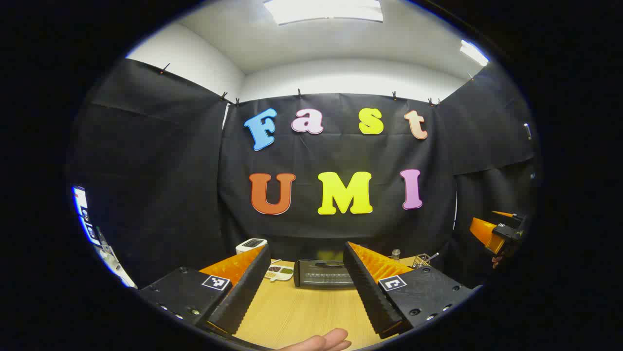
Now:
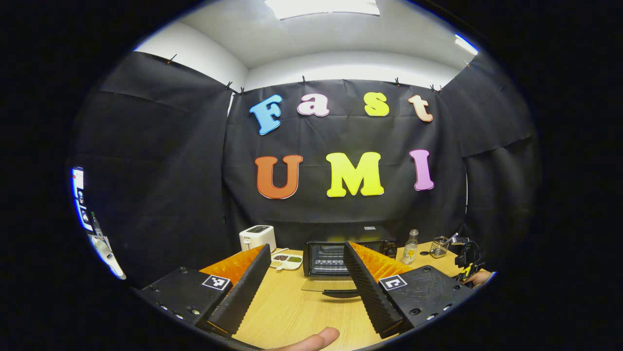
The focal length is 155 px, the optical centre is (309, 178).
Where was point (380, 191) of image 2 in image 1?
[369, 209]
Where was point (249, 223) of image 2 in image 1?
[245, 236]
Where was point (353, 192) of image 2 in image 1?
[343, 210]
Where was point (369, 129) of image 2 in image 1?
[362, 148]
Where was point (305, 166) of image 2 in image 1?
[297, 185]
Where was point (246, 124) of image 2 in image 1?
[241, 138]
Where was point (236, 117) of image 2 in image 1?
[231, 130]
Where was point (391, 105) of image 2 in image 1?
[386, 121]
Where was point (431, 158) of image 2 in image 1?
[422, 177]
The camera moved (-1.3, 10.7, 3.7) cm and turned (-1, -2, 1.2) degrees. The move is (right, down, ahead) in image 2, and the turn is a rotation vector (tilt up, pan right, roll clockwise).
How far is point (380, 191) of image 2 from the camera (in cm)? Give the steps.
Same point in image 1: (369, 209)
Lens distortion: too large to triangulate
Depth ≈ 81.6 cm
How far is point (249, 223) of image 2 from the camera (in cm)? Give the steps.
Same point in image 1: (245, 236)
Lens distortion: too large to triangulate
Depth ≈ 91.1 cm
